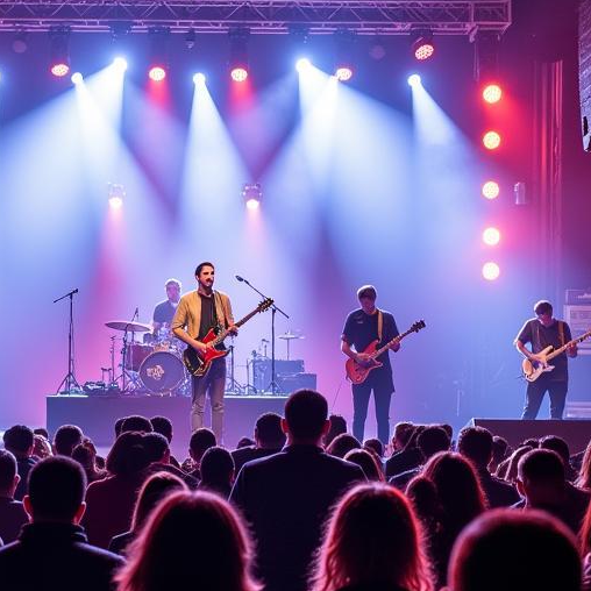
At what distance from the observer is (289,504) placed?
4.70 metres

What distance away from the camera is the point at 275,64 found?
20030 millimetres

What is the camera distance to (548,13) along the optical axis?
685 inches

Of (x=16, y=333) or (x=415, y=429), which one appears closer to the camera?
(x=415, y=429)

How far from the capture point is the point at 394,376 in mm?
20404

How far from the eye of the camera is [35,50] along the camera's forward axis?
19.6 meters

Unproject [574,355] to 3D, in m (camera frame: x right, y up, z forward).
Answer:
(3.04, -0.67, 13.51)

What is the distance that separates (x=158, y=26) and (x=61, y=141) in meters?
2.81

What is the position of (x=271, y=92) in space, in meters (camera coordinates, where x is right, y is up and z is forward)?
(-0.41, 3.32, 20.07)

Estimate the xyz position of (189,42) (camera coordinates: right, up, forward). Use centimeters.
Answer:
(-164, 385, 1861)

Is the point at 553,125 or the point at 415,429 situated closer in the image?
the point at 415,429

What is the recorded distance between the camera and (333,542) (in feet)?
9.71

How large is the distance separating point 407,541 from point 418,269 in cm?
1746

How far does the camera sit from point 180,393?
15.3 m

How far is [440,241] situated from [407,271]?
717 mm

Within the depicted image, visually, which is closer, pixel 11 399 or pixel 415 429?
pixel 415 429

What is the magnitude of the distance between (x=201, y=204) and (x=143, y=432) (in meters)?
13.7

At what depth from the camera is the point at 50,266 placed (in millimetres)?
19834

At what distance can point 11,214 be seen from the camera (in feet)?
64.7

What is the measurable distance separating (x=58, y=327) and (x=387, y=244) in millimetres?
5654

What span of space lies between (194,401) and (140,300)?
24.5 feet
